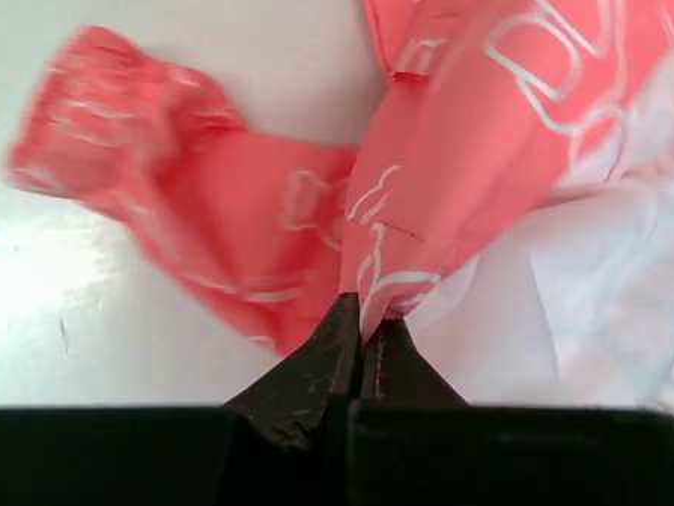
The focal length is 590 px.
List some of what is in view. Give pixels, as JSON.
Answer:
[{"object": "jacket", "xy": [513, 104]}]

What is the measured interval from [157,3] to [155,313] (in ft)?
0.528

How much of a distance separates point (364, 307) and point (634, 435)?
101mm

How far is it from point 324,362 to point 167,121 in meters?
0.214

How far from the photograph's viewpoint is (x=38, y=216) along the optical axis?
0.302 metres

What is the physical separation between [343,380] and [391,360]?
0.036 feet

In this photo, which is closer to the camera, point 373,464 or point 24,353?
point 373,464

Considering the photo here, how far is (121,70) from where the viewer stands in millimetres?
281

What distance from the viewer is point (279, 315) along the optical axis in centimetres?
30.9

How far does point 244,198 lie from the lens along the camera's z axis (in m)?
0.305

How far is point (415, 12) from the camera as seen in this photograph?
12.31 inches

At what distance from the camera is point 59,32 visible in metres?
0.301

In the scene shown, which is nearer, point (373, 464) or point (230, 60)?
point (373, 464)

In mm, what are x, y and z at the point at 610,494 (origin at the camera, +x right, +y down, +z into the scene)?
(14, 13, 30)

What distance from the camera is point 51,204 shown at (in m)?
0.303

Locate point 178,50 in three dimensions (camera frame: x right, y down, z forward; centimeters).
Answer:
(-8.2, -10.6, 31.6)

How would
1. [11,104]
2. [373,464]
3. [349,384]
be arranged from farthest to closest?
[11,104] > [349,384] > [373,464]

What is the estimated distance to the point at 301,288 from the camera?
1.012ft
